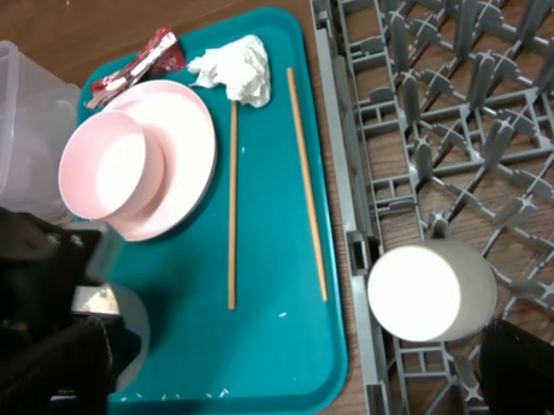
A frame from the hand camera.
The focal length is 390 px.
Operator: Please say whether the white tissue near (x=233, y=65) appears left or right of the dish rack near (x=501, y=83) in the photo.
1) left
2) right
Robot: 1)
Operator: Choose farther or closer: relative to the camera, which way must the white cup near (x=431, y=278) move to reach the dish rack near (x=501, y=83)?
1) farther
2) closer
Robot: 1)
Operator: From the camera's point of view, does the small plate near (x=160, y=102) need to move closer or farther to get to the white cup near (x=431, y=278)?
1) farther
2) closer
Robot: 2)
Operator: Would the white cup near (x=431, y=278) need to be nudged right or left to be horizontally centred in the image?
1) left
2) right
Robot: 1)
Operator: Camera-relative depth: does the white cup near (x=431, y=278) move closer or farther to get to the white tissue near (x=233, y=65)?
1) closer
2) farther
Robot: 2)
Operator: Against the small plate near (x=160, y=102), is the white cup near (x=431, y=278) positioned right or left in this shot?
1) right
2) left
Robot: 1)
